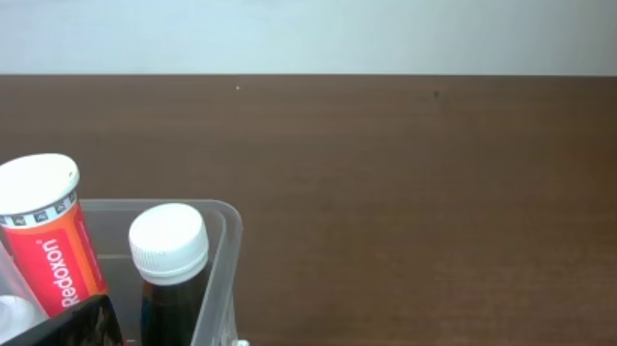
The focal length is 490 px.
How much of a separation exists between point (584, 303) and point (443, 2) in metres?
0.39

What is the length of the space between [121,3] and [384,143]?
0.36m

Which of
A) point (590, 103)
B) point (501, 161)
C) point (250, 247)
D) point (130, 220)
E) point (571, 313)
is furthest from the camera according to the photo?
point (590, 103)

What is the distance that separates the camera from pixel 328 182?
0.43m

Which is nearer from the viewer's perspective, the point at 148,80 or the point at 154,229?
the point at 154,229

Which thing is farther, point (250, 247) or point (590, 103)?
point (590, 103)

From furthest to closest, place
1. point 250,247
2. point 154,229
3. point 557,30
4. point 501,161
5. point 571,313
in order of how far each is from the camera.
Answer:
point 557,30, point 501,161, point 250,247, point 571,313, point 154,229

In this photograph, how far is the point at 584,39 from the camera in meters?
0.57

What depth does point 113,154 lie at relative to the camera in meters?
0.48

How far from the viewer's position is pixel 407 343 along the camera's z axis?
0.29m

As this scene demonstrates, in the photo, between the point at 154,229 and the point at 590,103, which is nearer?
the point at 154,229

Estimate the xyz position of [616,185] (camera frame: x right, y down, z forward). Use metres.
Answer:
(0.267, 0.012, 0.401)

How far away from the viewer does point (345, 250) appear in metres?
0.36

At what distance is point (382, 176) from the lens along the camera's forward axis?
42.8 centimetres

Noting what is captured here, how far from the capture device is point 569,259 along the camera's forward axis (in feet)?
1.10

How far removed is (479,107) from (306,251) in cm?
28.8

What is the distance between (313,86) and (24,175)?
42.1cm

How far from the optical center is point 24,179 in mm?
195

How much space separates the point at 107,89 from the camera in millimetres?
599

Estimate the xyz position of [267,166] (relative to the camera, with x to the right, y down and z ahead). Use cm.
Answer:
(-3.6, -0.7, 45.0)

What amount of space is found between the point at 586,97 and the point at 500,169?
207mm

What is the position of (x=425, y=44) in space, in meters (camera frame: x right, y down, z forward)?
(0.147, -0.162, 0.595)

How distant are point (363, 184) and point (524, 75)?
1.044 ft
